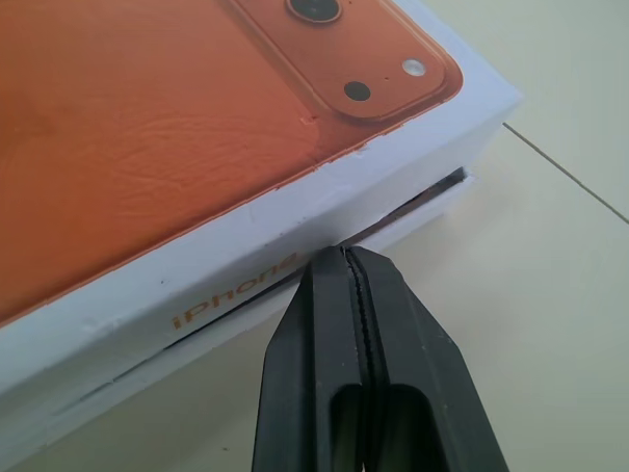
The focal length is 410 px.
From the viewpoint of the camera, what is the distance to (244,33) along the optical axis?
104 mm

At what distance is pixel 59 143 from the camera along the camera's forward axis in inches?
3.30

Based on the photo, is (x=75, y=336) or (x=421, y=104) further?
(x=421, y=104)

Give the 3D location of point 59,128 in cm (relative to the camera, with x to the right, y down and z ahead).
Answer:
(-5.4, -2.3, 8.5)

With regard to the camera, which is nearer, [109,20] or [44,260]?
[44,260]

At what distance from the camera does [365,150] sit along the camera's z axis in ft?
0.300

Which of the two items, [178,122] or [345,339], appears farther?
[178,122]

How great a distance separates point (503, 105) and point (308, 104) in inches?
2.02

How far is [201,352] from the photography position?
0.297 ft

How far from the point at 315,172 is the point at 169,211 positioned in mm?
31

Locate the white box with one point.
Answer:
[438,197]

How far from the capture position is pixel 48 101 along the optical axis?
88mm

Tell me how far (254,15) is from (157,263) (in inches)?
2.86

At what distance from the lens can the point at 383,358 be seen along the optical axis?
61 millimetres

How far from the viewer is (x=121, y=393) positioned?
9.2 cm

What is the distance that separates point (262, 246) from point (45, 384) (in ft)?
0.146

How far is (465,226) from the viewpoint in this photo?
0.142 m

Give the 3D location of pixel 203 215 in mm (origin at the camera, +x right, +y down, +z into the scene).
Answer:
(-22, -4, 79)
